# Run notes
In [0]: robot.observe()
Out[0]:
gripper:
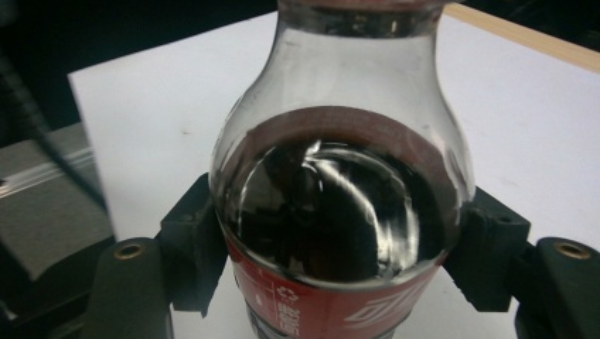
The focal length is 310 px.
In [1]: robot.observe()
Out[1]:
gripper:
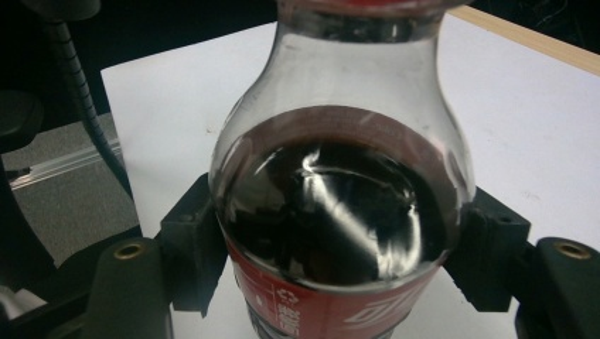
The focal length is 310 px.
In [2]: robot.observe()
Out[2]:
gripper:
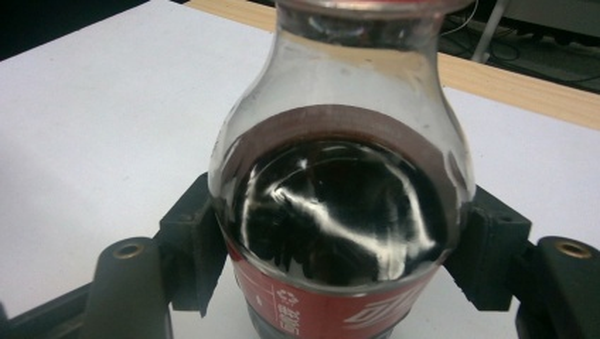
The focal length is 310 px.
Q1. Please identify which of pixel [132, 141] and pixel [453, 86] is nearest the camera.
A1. pixel [132, 141]

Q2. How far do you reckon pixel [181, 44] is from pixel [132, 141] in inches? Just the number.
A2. 6.4

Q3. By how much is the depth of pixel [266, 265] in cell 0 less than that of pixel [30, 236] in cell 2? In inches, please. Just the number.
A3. 4.7

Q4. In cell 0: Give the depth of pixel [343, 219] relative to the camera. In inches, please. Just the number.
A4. 2.5

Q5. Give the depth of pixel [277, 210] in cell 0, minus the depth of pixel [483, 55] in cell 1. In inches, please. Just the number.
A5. -12.9

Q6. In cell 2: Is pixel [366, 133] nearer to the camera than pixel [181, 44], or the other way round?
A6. pixel [366, 133]

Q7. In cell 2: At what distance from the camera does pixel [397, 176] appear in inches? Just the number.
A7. 2.5

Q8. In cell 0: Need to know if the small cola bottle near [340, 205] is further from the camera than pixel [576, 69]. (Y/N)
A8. N

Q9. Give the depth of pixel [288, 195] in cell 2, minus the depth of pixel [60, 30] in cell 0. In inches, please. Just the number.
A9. -22.9

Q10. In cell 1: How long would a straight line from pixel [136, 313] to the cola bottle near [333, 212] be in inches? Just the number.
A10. 1.6

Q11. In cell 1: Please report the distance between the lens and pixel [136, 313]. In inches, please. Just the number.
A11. 2.2

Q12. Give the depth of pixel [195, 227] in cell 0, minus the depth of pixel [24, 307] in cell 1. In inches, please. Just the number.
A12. -6.5

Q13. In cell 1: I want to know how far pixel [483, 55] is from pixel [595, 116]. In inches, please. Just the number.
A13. 5.6

